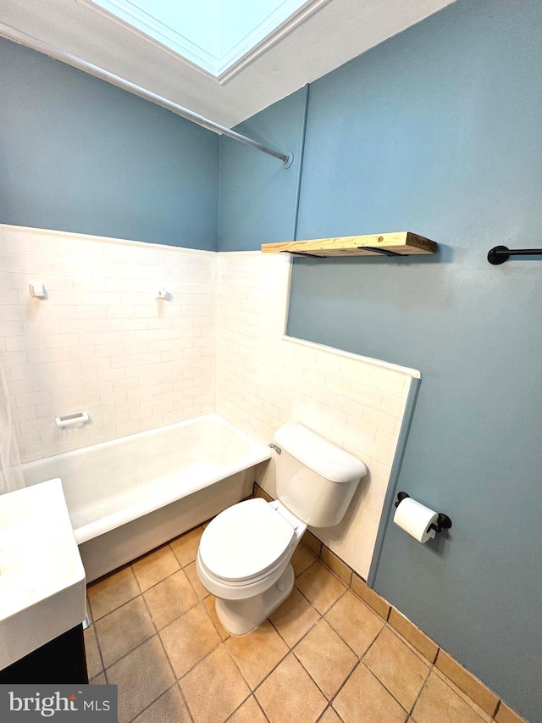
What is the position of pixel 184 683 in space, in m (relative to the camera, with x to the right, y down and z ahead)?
(-0.35, 1.29, 1.17)

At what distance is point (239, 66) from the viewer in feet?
4.37

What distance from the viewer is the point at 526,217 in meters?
0.90

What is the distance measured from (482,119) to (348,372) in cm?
101

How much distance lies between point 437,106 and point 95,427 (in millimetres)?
2353

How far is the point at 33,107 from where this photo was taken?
138 cm

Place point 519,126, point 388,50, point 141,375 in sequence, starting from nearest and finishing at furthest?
point 519,126
point 388,50
point 141,375

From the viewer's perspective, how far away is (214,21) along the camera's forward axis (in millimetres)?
1314

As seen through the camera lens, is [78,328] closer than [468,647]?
No

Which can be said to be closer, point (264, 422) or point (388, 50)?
point (388, 50)

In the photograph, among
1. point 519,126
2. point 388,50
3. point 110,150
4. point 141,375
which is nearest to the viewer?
point 519,126

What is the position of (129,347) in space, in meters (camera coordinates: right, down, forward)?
(-0.93, -0.09, 1.92)

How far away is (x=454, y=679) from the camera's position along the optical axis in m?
1.23

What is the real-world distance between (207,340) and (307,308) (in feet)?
3.26

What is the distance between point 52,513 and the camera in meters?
1.06

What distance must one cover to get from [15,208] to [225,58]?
1230 millimetres

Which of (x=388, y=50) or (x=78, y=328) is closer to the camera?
(x=388, y=50)

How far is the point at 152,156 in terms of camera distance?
1752 mm

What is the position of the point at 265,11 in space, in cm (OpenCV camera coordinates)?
(-2, -136, 114)

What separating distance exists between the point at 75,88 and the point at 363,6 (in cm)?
137

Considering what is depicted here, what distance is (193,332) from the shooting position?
2197mm

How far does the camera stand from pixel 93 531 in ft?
4.29

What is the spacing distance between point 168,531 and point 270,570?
0.77m
